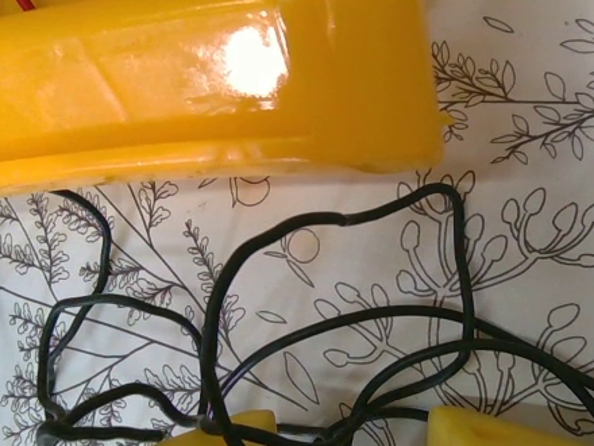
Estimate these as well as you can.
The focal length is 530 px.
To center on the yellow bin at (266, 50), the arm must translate left.
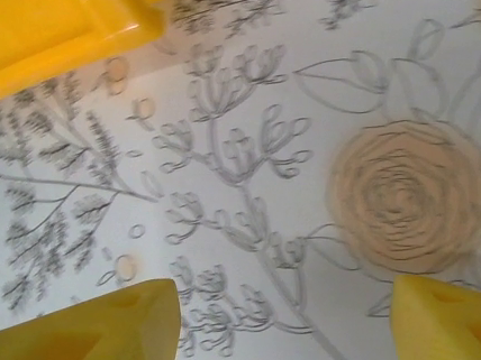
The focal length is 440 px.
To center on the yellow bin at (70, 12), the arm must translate left.
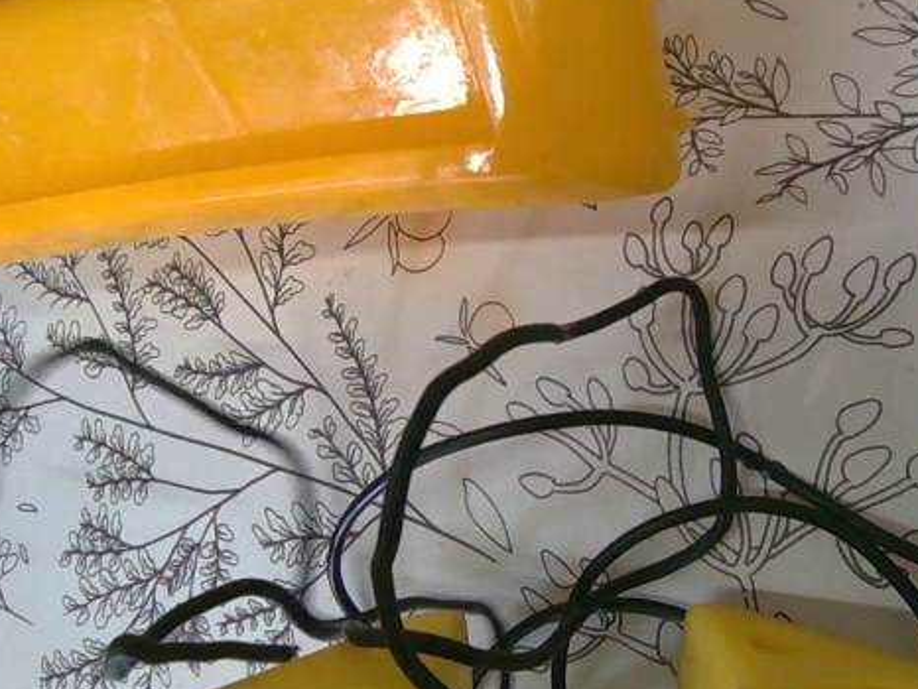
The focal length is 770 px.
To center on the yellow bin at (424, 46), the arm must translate left.
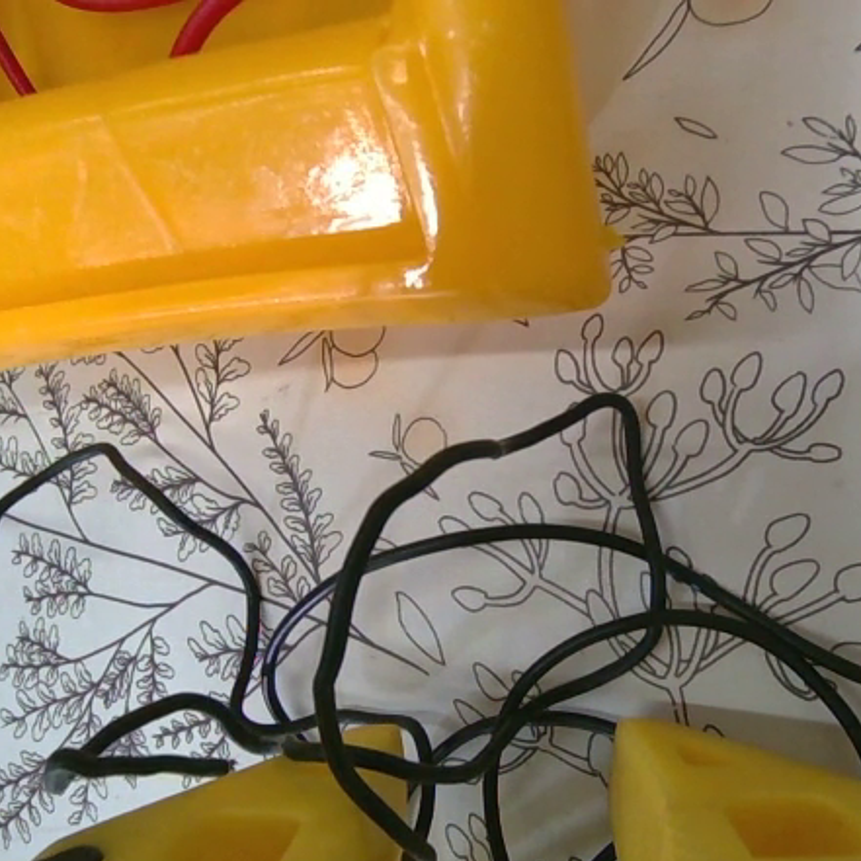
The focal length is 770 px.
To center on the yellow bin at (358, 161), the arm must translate left.
